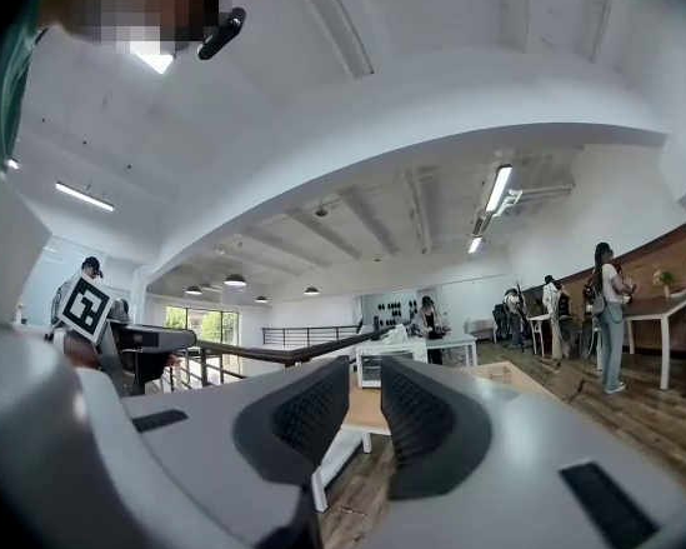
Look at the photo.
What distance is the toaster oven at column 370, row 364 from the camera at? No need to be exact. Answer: 1.1 meters
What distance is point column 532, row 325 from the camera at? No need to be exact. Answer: 2.7 meters
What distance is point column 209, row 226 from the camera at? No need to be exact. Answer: 2.0 meters
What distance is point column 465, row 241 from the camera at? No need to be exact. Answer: 5.5 meters
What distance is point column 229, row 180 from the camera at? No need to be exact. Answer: 2.0 meters
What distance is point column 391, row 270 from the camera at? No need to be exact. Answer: 6.7 meters
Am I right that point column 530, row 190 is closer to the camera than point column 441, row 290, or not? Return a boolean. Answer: true
